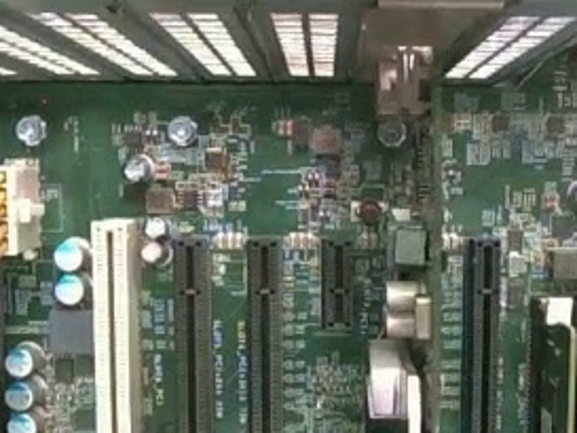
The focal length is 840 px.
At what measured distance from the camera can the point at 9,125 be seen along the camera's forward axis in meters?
0.24

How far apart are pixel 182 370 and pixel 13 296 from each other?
5.1 centimetres

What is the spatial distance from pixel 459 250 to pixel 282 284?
5.1cm

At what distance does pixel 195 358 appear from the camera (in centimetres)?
23.7

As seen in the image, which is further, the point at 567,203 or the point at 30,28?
the point at 567,203

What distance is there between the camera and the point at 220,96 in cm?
23.6

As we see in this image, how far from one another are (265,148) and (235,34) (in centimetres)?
7.6

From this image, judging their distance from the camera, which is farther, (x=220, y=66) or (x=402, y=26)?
(x=220, y=66)

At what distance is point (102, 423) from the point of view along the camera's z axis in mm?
229

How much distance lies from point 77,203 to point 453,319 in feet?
0.36

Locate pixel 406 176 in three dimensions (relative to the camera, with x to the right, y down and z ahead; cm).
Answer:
(3.4, -1.1, 23.5)

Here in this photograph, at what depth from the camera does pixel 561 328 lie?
0.21 meters

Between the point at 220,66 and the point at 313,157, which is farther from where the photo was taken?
the point at 313,157

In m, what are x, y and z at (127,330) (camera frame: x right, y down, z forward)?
(-0.043, 0.031, 0.228)

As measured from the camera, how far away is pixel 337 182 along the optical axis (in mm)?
235

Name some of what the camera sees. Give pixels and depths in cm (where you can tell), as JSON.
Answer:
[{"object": "green motherboard", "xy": [284, 197], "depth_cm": 23.6}, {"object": "gpu", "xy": [402, 319]}]

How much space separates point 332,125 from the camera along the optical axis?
0.23m

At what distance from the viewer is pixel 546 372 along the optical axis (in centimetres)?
22.4
